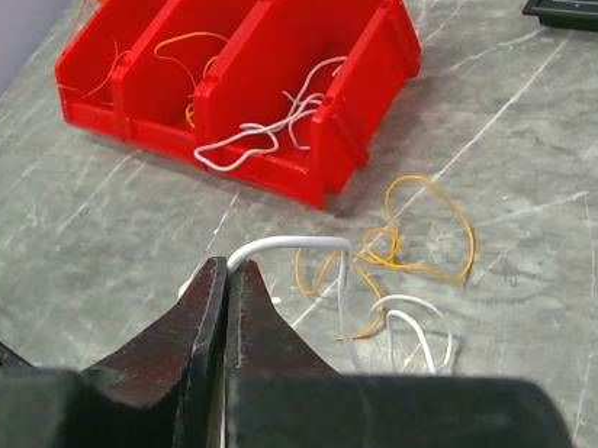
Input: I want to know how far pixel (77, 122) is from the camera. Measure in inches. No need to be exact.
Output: I'd estimate 23 in.
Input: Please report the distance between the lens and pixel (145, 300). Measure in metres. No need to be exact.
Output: 0.48 m or so.
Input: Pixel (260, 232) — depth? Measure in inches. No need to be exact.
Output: I'd say 18 in.
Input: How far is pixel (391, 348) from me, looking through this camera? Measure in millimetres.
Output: 368 mm from the camera.
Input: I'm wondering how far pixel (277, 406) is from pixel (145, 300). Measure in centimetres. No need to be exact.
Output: Straight line: 46 cm.
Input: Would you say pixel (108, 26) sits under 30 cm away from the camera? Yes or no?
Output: no
